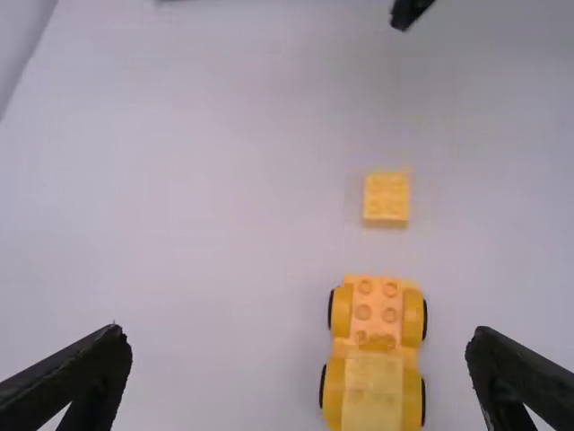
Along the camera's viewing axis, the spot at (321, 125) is 0.309 m out.
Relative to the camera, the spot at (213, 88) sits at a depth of 0.352 m.
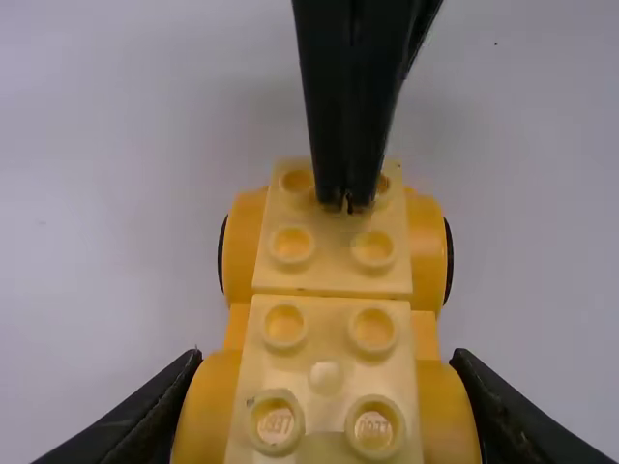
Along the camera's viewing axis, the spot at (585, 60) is 0.190 m out.
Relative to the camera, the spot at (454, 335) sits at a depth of 0.111 m.
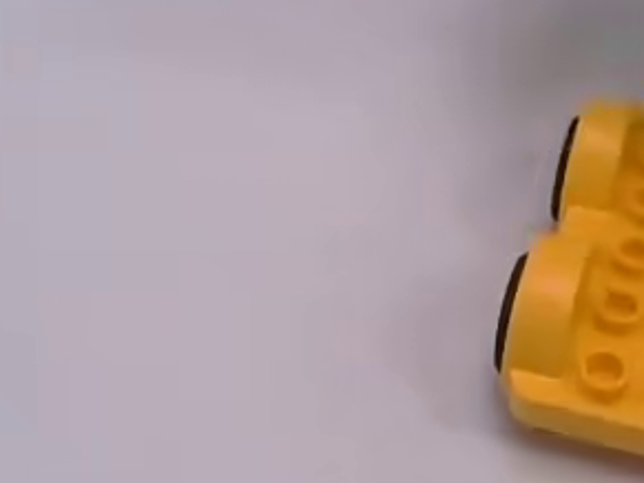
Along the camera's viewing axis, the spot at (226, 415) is 0.190 m out.
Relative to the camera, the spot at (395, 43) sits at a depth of 0.282 m.
